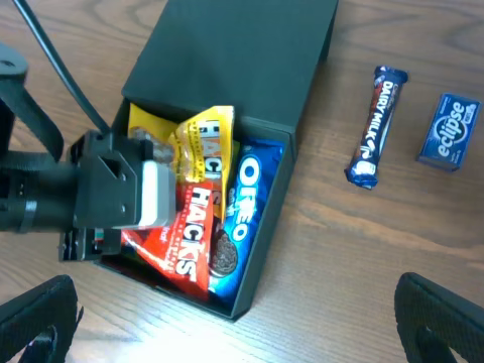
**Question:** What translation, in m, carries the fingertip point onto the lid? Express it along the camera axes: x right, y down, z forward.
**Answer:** (0.002, -0.175, 0.259)

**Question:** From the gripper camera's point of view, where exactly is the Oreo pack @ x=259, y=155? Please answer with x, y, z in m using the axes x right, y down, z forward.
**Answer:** (0.029, -0.025, 0.338)

